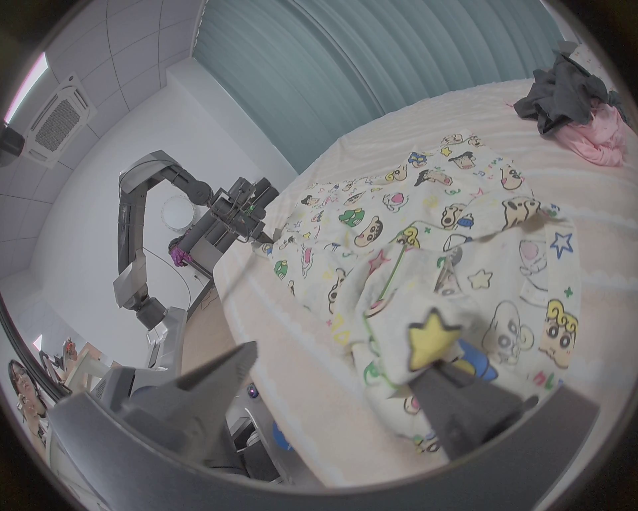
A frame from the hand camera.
Estimate the true distance between pixel <204, 273> and pixel <238, 205>. (in centimetres) A rough figure will do.
Answer:
222 cm
Answer this for the image: pixel <323, 333> closer to the camera than pixel <232, 176>? (Y/N)
Answer:
Y
From where the camera stands, is pixel <303, 197> or pixel <370, 185> closer?
Answer:
Pixel <370, 185>
